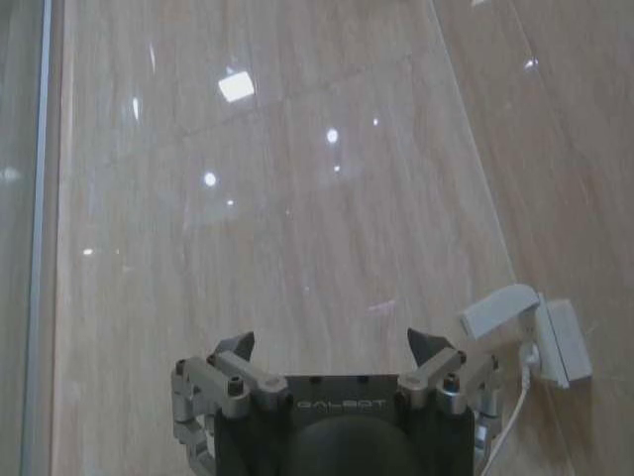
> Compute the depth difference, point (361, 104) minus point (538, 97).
Approx. 30.1 cm
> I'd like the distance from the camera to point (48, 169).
Approx. 82.3 cm
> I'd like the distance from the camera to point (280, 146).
Approx. 78.7 cm
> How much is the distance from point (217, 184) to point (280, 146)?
Approx. 17.2 cm
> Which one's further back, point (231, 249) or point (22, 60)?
Point (22, 60)
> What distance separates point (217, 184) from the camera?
Approx. 78.8 cm
